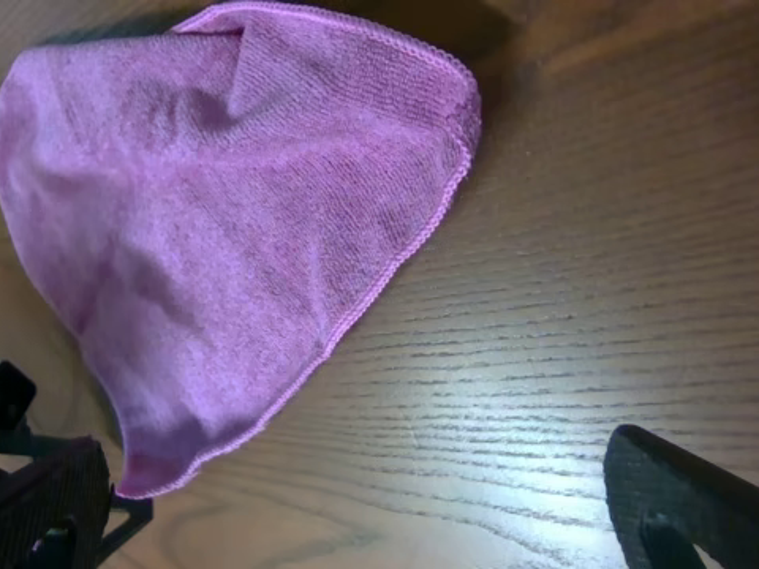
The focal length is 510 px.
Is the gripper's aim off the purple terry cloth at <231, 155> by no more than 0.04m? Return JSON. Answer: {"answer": false}
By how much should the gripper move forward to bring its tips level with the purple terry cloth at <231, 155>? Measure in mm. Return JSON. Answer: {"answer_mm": 154}
